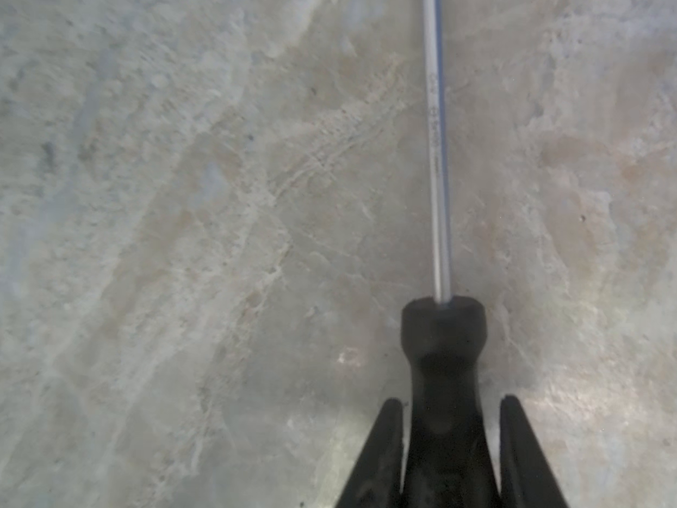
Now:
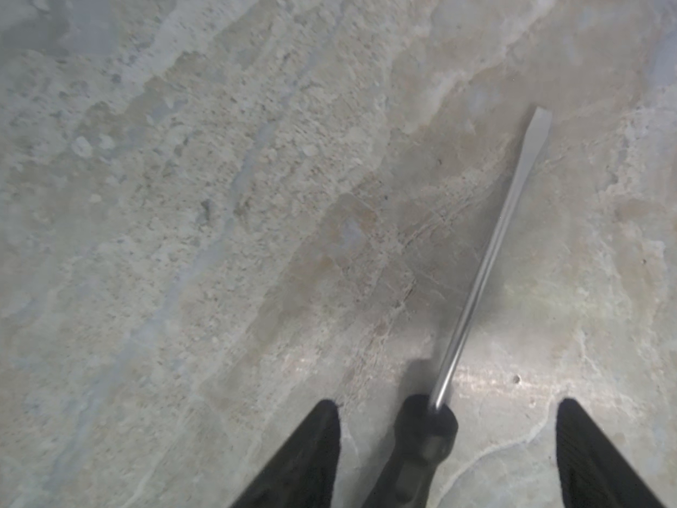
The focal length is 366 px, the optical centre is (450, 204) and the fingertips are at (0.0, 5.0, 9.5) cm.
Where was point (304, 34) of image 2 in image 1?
out of view
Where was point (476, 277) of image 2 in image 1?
[365, 237]
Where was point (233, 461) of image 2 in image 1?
[96, 449]
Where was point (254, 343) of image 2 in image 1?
[111, 312]
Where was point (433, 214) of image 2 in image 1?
[309, 158]
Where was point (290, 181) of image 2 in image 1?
[138, 119]
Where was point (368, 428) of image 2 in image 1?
[245, 418]
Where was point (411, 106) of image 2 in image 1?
[275, 22]
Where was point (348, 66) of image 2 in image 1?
out of view
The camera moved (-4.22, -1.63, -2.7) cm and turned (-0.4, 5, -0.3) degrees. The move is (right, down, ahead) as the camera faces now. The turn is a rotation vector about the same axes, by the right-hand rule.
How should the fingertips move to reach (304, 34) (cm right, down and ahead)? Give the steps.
Match in image 1: out of view, so can't triangulate
Depth by eye ≈ 11.6 cm
Right of the camera ≈ -4.6 cm
Down from the camera ≈ -5.1 cm
From the fingertips = (right, down, depth) - fingertips = (-4.6, -5.1, 11.6) - (0.0, 5.0, 9.5) = (-4.6, -10.1, 2.1) cm
Between the fingers? no
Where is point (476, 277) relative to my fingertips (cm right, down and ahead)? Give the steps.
Match in image 1: (365, 237)
Lens distortion: small
Without the rotation = (365, 237) rotated by (0.4, -5, 0.3) degrees = (330, 235)
Parallax in x = 330 - 476 = -146 px
Pixels from centre = 330 - 450 = -120 px
Depth = (focal length * move right - pixels from centre * move ahead) / parallax = (366 * (-4.22) - (-120) * (-2.7)) / (-146) = (-1544.52 - 324) / (-146) = -1868.52 / (-146) = 12.8 cm
Right of the camera = (x - centre x) * depth / focal length = (476 - 450) * 12.8 / 366 = 0.9 cm
Down from the camera = (y - centre y) * depth / focal length = (277 - 204) * 12.8 / 366 = 2.6 cm
From the fingertips = (right, down, depth) - fingertips = (0.9, 2.6, 12.8) - (0.0, 5.0, 9.5) = (0.9, -2.4, 3.3) cm
Between the fingers? no
